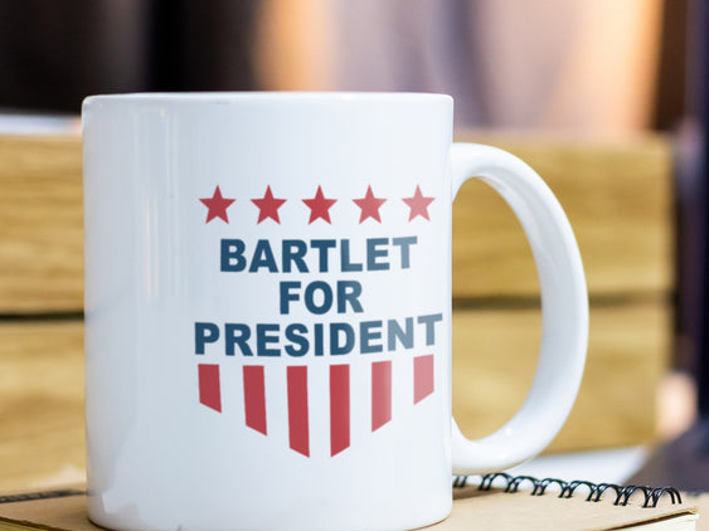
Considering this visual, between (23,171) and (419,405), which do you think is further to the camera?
(23,171)

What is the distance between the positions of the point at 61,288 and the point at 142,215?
24 cm

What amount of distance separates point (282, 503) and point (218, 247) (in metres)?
0.08

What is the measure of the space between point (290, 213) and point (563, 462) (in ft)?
1.19

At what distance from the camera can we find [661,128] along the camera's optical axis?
4.03 ft

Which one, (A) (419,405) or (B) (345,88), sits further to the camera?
(B) (345,88)

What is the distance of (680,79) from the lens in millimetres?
1227

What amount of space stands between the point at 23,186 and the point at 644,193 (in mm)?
344

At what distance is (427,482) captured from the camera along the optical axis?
412mm

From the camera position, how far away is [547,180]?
72cm

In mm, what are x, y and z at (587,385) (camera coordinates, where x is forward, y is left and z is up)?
(744, -131, -68)

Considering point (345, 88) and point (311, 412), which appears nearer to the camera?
point (311, 412)

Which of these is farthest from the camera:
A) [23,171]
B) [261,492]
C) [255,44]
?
[255,44]

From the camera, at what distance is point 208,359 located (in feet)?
1.30

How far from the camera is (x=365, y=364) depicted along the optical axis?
1.31 ft

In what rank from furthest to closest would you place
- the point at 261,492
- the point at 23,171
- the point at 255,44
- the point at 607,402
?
1. the point at 255,44
2. the point at 607,402
3. the point at 23,171
4. the point at 261,492

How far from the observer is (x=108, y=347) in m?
0.42

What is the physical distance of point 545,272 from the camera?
1.51 feet

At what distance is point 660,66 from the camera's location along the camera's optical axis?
1238mm

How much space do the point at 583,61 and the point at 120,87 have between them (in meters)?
0.42

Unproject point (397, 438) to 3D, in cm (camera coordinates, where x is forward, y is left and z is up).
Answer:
(41, -1, -5)

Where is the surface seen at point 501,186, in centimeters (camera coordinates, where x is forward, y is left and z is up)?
(46, -5, 3)
